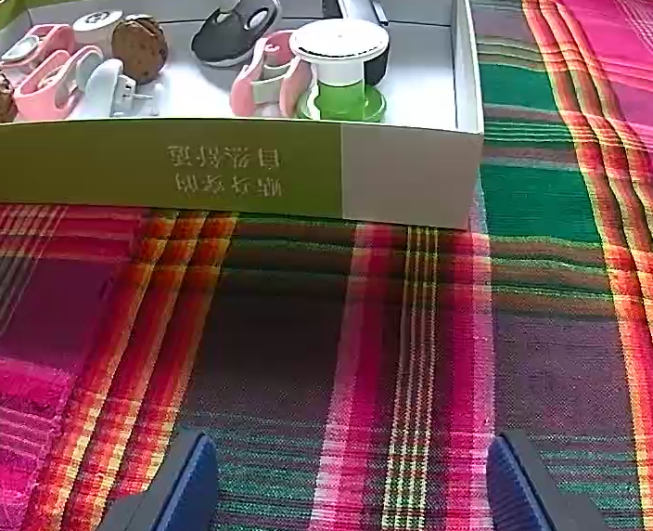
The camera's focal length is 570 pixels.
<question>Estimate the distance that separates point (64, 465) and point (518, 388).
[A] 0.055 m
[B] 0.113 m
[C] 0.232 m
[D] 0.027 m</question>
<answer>B</answer>
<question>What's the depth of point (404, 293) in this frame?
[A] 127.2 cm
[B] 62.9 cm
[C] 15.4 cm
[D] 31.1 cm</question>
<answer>C</answer>
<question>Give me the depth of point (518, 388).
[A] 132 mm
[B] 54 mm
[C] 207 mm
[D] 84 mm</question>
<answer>A</answer>
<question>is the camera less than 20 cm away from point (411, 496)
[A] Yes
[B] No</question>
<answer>A</answer>
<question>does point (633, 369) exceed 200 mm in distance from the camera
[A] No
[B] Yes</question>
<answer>A</answer>
